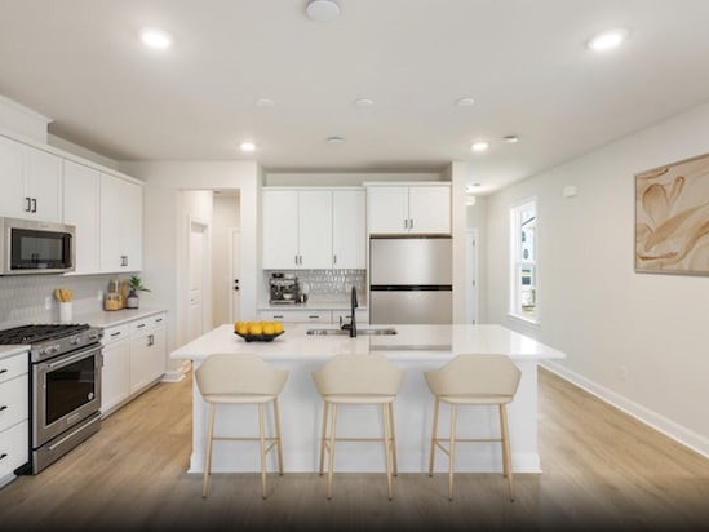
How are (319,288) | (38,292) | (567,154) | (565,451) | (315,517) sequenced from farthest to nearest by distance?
(319,288) → (567,154) → (38,292) → (565,451) → (315,517)

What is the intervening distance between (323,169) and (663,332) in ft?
13.1

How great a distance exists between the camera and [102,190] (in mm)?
4365

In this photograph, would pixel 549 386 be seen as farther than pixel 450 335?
Yes

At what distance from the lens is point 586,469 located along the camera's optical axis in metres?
2.82

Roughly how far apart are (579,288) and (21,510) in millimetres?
5071

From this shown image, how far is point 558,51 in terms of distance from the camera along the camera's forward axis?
7.75 ft

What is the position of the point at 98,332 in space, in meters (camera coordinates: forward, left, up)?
(3.59, 2.03, -0.53)

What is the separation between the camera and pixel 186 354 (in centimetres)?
273

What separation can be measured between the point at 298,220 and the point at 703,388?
13.8 feet

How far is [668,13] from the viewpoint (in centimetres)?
198

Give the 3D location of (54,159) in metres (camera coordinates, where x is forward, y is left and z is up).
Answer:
(3.68, 2.43, 0.87)

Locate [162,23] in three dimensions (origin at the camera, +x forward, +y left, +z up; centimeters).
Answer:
(222, 95, 120)

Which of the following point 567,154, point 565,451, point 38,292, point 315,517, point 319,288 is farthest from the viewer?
point 319,288

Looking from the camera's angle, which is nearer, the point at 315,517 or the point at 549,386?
the point at 315,517

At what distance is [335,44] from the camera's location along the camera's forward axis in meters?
2.38

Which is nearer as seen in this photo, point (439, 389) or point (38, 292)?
point (439, 389)

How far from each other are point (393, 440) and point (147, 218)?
3.95 metres

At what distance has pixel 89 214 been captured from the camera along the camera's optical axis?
418 centimetres

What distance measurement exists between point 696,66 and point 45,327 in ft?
15.6

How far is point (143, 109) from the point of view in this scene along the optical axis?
344 centimetres

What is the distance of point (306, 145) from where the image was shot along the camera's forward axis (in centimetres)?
440

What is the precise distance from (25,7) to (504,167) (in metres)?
4.77
